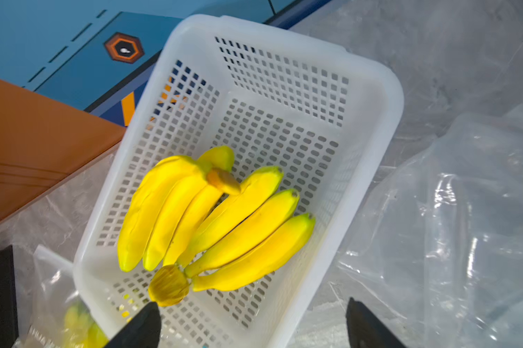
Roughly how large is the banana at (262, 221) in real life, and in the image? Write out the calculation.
Actual span ~ 13.3 cm
Endpoints: (203, 271), (298, 192)
Span in the image = sqrt((298 - 203)**2 + (271 - 192)**2) = 124 px
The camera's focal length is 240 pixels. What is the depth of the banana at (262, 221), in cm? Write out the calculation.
Distance from the camera = focal length * actual span / span in the image = 240 * 13.3 / 124 = 25.7 cm
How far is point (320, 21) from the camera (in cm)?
32.2
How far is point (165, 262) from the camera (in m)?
0.31
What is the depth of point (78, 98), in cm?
35.3
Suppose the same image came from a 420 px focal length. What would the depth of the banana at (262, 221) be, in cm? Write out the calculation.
Distance from the camera = focal length * actual span / span in the image = 420 * 13.3 / 124 = 45.0 cm
